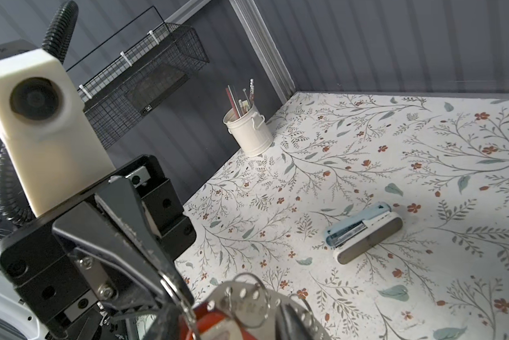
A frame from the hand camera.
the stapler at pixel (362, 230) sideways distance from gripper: 19.8 cm to the right
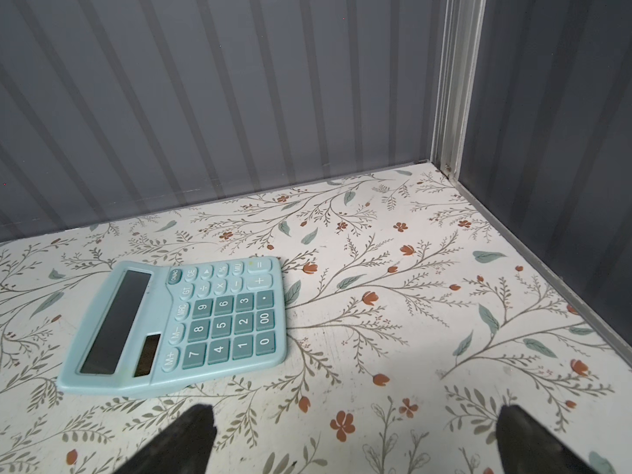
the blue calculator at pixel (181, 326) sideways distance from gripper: 13.7 cm to the left
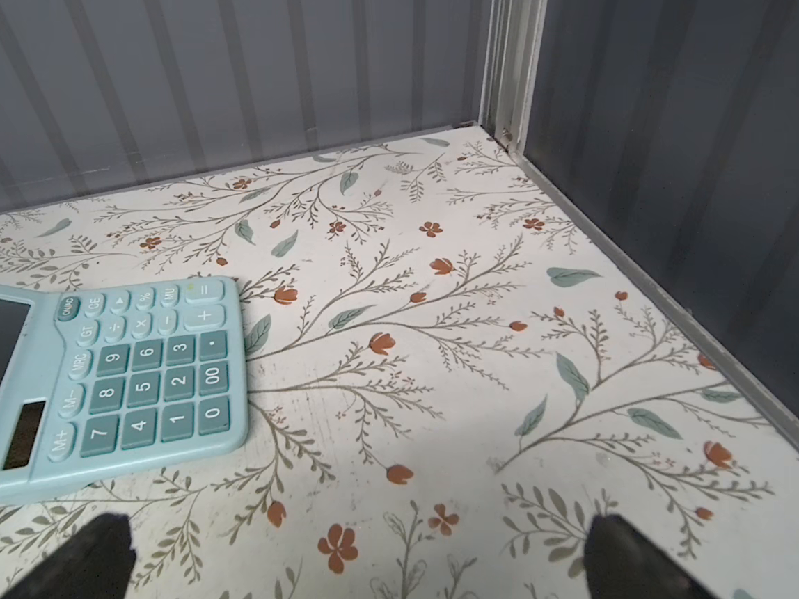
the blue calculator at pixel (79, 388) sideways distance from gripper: 13.7 cm to the left
